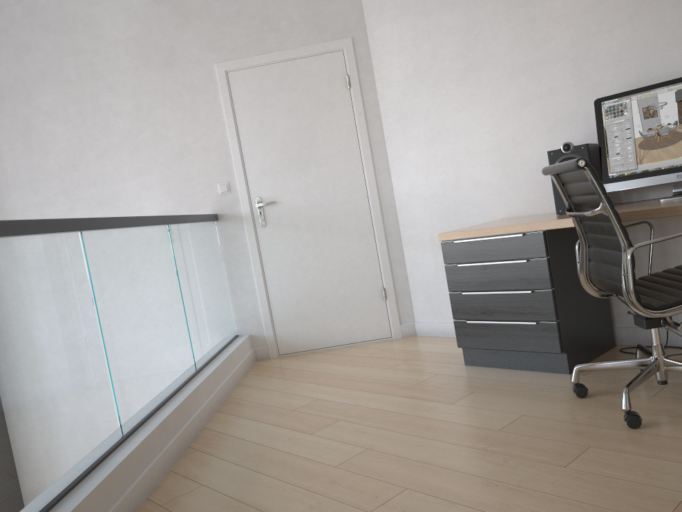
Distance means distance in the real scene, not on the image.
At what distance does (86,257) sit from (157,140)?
2161 mm

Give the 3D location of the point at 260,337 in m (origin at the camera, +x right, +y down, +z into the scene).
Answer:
(-0.59, 0.59, 4.45)

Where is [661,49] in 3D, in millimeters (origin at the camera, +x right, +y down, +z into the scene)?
(1514, -976, 2891)

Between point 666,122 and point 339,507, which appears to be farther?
point 666,122

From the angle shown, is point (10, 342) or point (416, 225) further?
point (416, 225)

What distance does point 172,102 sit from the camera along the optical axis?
436cm

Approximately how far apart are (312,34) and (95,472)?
3.19 meters

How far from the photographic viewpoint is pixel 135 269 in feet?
9.35

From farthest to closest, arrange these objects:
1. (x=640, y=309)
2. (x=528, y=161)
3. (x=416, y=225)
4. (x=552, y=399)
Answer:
1. (x=416, y=225)
2. (x=528, y=161)
3. (x=552, y=399)
4. (x=640, y=309)

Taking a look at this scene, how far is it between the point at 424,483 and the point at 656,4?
2.43 meters

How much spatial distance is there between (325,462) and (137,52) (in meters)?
3.28

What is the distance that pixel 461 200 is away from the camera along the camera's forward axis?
390 cm

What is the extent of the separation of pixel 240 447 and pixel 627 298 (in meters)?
1.72

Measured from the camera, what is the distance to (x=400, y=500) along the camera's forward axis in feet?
6.46

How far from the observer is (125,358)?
260 centimetres

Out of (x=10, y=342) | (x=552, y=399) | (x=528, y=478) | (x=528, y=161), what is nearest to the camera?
(x=10, y=342)

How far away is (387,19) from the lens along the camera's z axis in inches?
161

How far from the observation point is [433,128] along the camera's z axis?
3961 mm

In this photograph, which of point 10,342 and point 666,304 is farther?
point 666,304

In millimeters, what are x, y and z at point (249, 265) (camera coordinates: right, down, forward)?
(-656, 70, 4416)

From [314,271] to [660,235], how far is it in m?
2.24

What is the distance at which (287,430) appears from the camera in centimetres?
283

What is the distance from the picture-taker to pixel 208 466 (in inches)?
101
